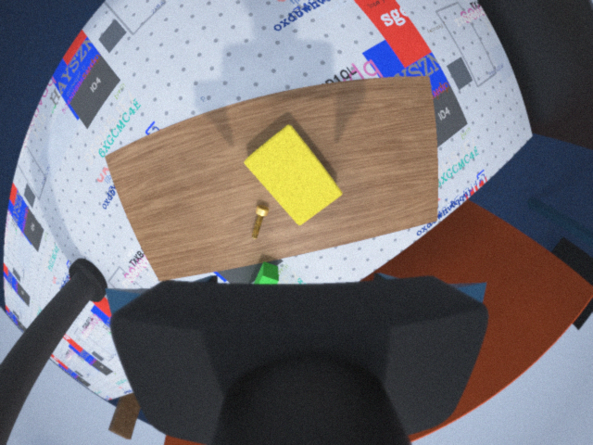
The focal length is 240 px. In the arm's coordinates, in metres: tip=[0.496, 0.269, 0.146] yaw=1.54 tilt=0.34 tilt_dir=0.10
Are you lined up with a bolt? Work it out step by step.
Bolt: at (259, 219)
Where the gripper would land: (289, 212)
Gap right in the image ≈ -0.035 m
Gap up in the image ≈ -0.016 m
Image right, in the arm's axes = (cos(yaw), sin(yaw)) = (cos(1.54), sin(1.54)) = (0.031, 1.000)
Image up, in the arm's axes = (-sin(yaw), cos(yaw)) = (-1.000, 0.031)
Move = gap right × image right + gap up × image up = -0.035 × (0.031, 1.000) + (-0.016) × (-1.000, 0.031) = (0.015, -0.035) m
Target = tip + move = (0.496, 0.269) + (0.015, -0.035) = (0.511, 0.234) m
Length of the move = √(0.015² + (-0.035)²) = 0.038 m
Lined up (within 0.02 m)? 0.038 ≥ 0.02, so no
